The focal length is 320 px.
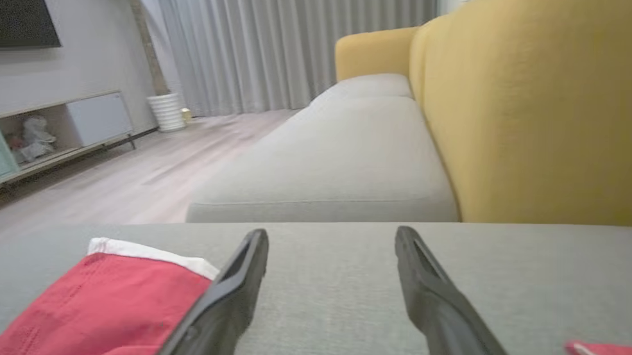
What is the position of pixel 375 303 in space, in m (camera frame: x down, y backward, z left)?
(0.108, -0.258, -0.051)

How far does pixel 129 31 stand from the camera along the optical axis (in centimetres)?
336.4

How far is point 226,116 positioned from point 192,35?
96.7 centimetres

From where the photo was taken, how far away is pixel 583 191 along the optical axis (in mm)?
425

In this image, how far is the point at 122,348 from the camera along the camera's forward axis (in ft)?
0.65

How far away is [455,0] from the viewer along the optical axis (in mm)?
2386

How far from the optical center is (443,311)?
7.1cm

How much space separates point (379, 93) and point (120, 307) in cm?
161.1

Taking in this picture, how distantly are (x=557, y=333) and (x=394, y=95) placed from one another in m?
1.53

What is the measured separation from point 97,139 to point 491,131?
2843 mm

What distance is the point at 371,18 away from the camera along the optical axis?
348.6 centimetres

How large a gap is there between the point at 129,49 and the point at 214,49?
914mm

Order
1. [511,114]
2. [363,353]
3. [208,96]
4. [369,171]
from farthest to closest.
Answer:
[208,96], [369,171], [511,114], [363,353]

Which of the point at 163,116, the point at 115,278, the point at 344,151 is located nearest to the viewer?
the point at 115,278

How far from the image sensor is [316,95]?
12.774 feet

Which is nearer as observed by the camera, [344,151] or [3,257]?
[3,257]

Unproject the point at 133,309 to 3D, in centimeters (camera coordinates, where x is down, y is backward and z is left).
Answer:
(9.4, -21.8, 13.0)

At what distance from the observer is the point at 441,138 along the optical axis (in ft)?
2.75

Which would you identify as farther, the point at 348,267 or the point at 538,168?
the point at 538,168

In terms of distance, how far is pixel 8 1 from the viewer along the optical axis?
2.23m

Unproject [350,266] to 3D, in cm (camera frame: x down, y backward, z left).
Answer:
(9.1, -31.5, -3.5)

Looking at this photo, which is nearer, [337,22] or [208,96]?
[337,22]

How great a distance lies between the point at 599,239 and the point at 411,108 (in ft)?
3.27
